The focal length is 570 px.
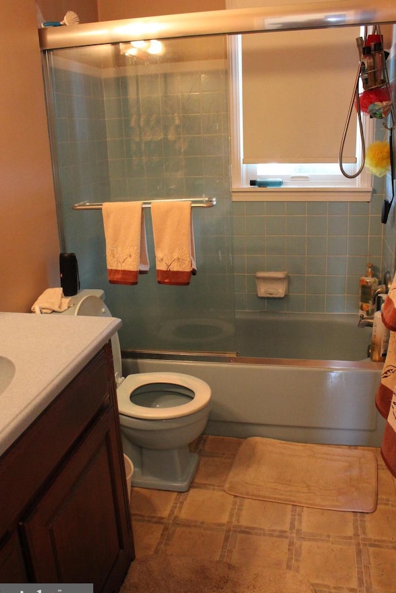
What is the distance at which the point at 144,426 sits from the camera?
2.19m

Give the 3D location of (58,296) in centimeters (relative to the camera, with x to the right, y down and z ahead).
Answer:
(-57, 0, 230)

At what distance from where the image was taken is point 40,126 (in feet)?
7.92

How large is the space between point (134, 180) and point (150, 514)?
1413 millimetres

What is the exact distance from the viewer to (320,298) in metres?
3.21

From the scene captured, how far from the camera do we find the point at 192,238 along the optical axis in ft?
8.04

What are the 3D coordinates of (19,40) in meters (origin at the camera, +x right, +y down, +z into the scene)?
(-0.71, -1.02, 2.25)

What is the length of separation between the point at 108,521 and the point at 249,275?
75.3 inches

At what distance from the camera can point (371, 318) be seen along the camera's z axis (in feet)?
9.13

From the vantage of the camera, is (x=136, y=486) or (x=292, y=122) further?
(x=292, y=122)

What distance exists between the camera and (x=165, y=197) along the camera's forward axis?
2527 mm

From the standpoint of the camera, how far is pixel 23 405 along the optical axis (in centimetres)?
116

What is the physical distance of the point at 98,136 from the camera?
8.44 ft

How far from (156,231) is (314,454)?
1.20 m

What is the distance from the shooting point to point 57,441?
1304 mm

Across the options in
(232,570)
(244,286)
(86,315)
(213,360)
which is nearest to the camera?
(232,570)

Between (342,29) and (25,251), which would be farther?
(342,29)

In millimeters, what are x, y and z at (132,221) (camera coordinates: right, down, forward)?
(-286, -329, 2476)

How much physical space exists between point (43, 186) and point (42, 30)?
668mm

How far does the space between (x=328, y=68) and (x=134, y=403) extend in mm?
1941

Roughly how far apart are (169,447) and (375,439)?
3.11 feet

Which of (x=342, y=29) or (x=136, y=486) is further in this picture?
(x=342, y=29)

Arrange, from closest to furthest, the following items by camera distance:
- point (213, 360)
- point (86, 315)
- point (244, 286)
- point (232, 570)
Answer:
point (232, 570) → point (86, 315) → point (213, 360) → point (244, 286)
